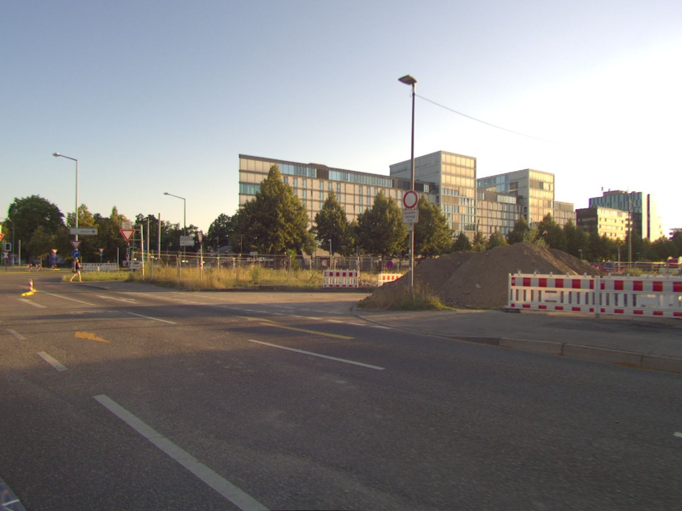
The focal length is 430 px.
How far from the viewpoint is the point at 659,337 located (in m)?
7.59

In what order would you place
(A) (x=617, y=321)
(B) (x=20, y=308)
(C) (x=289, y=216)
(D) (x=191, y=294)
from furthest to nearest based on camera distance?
1. (C) (x=289, y=216)
2. (D) (x=191, y=294)
3. (B) (x=20, y=308)
4. (A) (x=617, y=321)

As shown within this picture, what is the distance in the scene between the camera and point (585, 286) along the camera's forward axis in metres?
11.8

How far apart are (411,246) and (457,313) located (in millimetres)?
63621

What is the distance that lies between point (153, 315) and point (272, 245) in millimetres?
45461

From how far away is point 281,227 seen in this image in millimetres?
54825

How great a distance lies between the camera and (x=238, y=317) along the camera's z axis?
1119cm

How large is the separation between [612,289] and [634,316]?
1.22m

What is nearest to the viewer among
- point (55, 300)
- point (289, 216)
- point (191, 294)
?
point (55, 300)

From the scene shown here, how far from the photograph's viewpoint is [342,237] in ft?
212

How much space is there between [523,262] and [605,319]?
17.0 feet

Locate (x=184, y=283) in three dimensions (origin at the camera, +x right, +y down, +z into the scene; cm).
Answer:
(-848, 147, 2259)

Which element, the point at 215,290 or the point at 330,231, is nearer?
the point at 215,290

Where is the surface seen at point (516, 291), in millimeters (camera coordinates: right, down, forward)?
(5949, 1184, 14900)

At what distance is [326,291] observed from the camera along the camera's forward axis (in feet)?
79.5

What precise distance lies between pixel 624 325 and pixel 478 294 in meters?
5.99

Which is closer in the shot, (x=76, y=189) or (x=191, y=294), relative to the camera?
(x=191, y=294)

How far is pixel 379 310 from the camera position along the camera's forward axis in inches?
532

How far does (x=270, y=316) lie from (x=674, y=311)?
10036 mm

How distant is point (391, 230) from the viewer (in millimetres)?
67563

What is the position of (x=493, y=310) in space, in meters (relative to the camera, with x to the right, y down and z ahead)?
(4.63, 1.63, 13.32)

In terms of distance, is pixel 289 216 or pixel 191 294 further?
pixel 289 216

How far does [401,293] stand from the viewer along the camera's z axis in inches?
641
